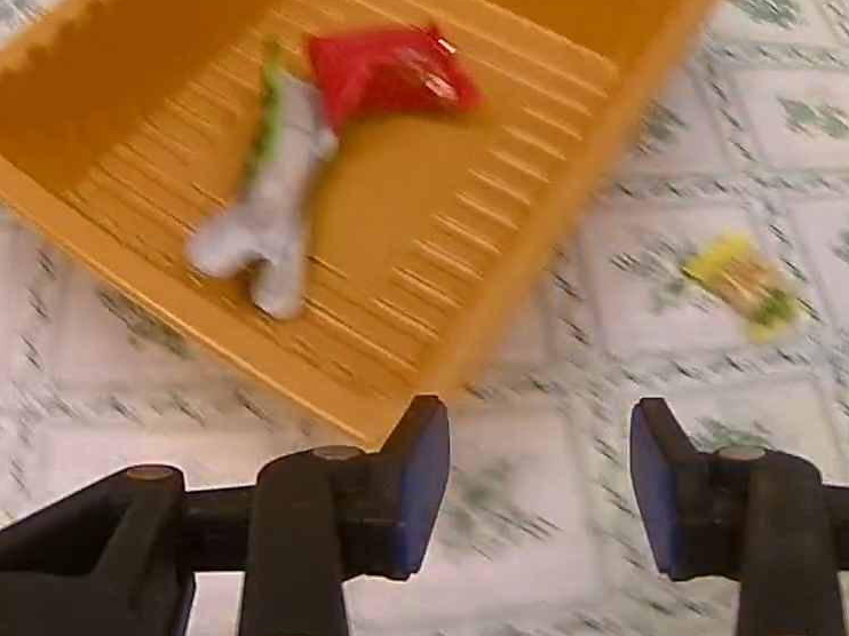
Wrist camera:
What width must the gripper clear to close on the red packet at (397,70)?
a: 73 millimetres
b: 35 millimetres

b

Camera distance of the orange plastic tray at (111,126)?
a: 147 millimetres
b: 318 millimetres

b

how big is the red packet at (397,70) lengthwise
a: 62 millimetres
b: 41 millimetres

a

